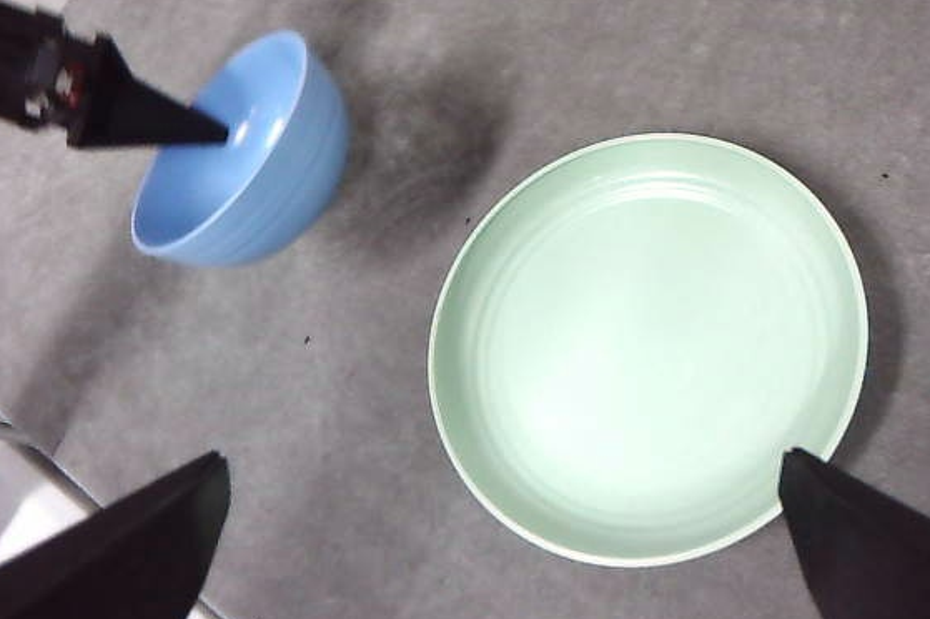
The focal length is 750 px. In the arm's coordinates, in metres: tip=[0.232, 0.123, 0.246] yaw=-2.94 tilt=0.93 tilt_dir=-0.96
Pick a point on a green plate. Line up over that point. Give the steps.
Green plate: pixel (651, 320)
Going straight down, the gripper lands at: (766, 590)
Gap right in the picture ≈ -0.032 m
Gap up in the picture ≈ 0.118 m
Picture right, in the arm's axes = (cos(yaw), sin(yaw)) = (cos(-2.94), sin(-2.94)) = (-0.980, -0.200)
Picture up, in the arm's axes = (-sin(yaw), cos(yaw)) = (0.200, -0.980)
Move = gap right × picture right + gap up × picture up = -0.032 × (-0.980, -0.200) + 0.118 × (0.200, -0.980) = (0.055, -0.109) m
Goal = tip + move = (0.232, 0.123) + (0.055, -0.109) = (0.287, 0.014) m
Distance to move = √(0.055² + (-0.109)²) = 0.122 m
Lined up to begin with (within 0.02 m)? 0.122 ≥ 0.02, so no
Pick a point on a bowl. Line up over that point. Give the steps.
Bowl: pixel (248, 187)
Going straight down, the gripper lands at: (766, 590)
Gap right in the picture ≈ -0.169 m
Gap up in the picture ≈ 0.157 m
Picture right, in the arm's axes = (cos(yaw), sin(yaw)) = (cos(-2.94), sin(-2.94)) = (-0.980, -0.200)
Picture up, in the arm's axes = (-sin(yaw), cos(yaw)) = (0.200, -0.980)
Move = gap right × picture right + gap up × picture up = -0.169 × (-0.980, -0.200) + 0.157 × (0.200, -0.980) = (0.197, -0.120) m
Goal = tip + move = (0.232, 0.123) + (0.197, -0.120) = (0.429, 0.003) m
Distance to move = √(0.197² + (-0.120)²) = 0.231 m
Lined up to begin with (within 0.02 m)? 0.231 ≥ 0.02, so no
